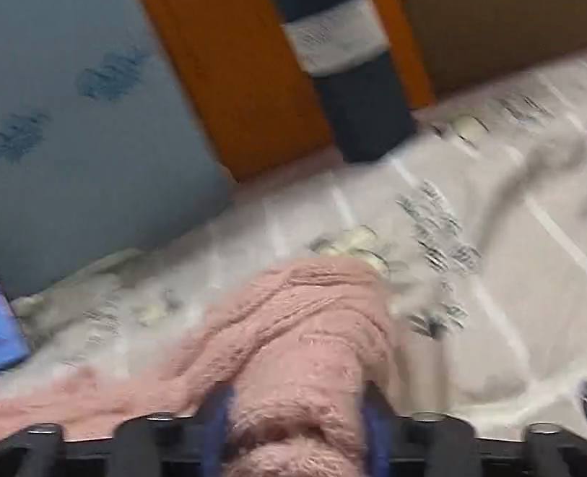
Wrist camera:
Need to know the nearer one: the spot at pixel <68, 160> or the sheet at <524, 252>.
sheet at <524, 252>
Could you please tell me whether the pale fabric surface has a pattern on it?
Yes, the pale fabric surface has a pattern on it.
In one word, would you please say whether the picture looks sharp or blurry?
Blurry
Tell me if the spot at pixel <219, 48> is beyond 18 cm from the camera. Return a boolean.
True
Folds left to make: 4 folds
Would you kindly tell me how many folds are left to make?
There are 4 folds left to make.
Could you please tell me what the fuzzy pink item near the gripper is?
A pink fluffy cloth
